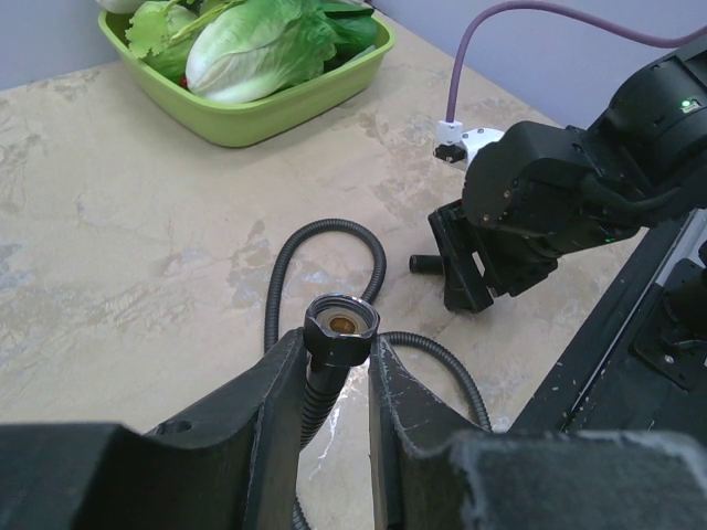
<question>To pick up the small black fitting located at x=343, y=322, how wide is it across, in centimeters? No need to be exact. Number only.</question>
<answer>2</answer>
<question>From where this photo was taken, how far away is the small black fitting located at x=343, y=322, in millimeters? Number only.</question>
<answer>140</answer>
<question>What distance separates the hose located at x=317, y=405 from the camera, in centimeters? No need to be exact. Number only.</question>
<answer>15</answer>
